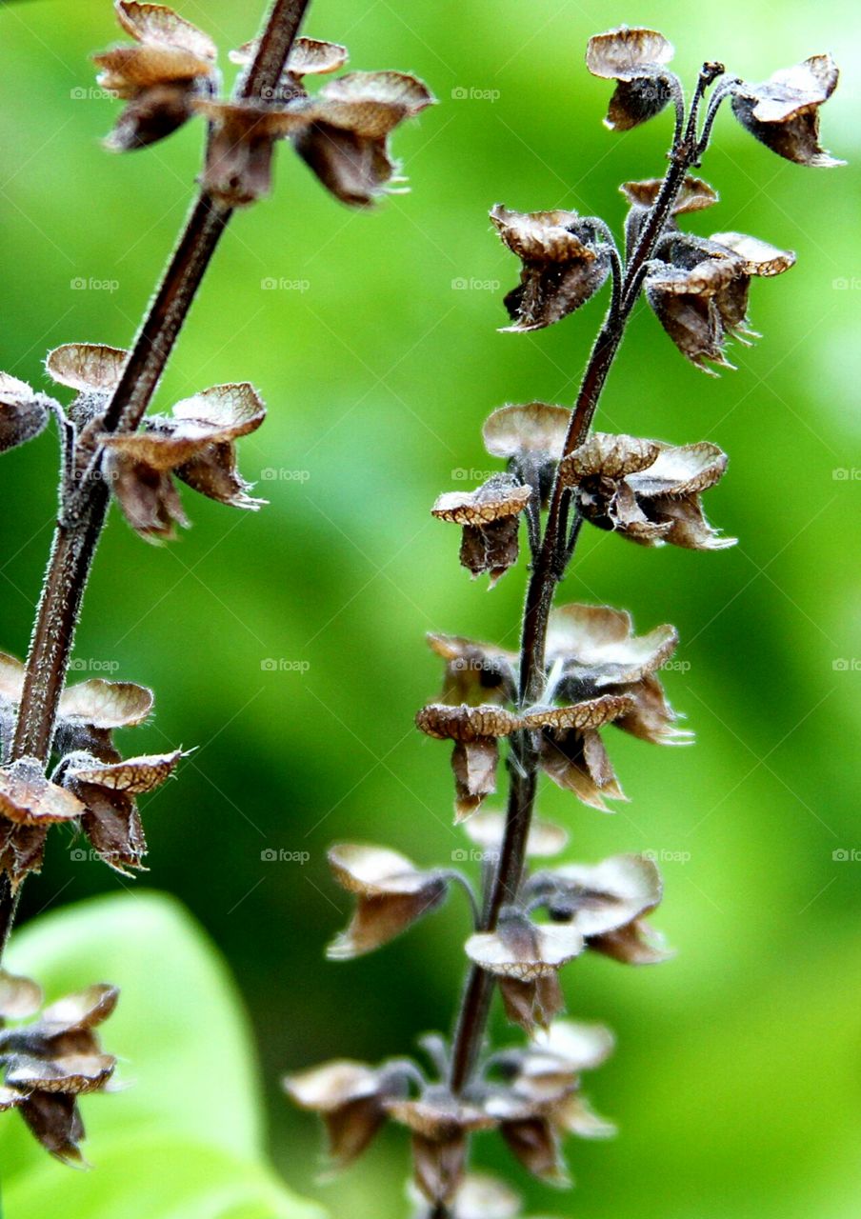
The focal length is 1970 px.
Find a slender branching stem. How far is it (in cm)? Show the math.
Location: (543, 594)
Endpoints: (449, 1080), (713, 65)
Apparent span = √((713 − 449)² + (1080 − 65)²) = 1049 px
Real span ≈ 5.6 cm
Distance = focal length × real span / apparent span = 1970 × 5.6 / 1049 = 10.5 cm
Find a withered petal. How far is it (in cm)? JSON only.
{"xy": [130, 771], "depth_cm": 8.9}
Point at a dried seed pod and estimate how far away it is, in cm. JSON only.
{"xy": [647, 489], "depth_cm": 10.1}
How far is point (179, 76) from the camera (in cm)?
8.7
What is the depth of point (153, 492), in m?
0.088
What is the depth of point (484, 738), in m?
0.103
